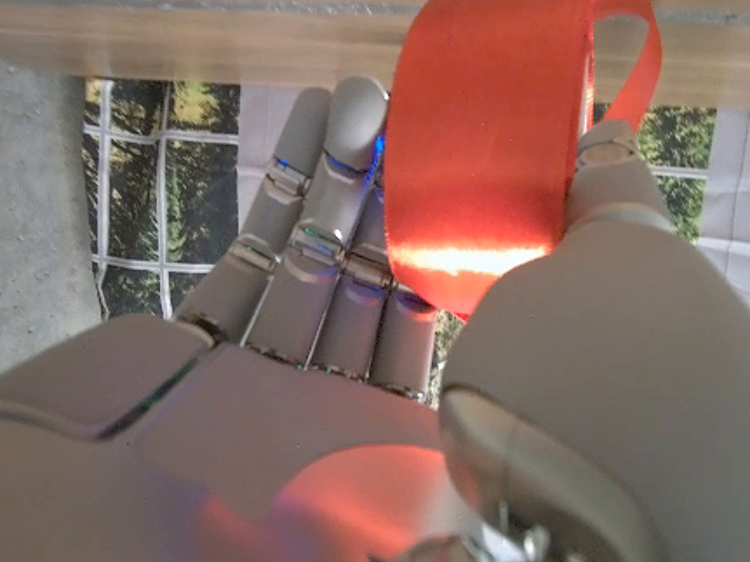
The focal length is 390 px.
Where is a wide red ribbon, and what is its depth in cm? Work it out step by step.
Pixel: (491, 100)
Edges: (401, 55), (572, 172)
Size in the image = sqrt((572 - 401)**2 + (172 - 55)**2) = 207 px
Physical size ~ 4.6 cm
Depth = focal length * physical size / size in the image = 390 * 4.6 / 207 = 8.7 cm
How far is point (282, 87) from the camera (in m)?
0.609
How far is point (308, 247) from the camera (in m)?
0.108
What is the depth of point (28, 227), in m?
0.629
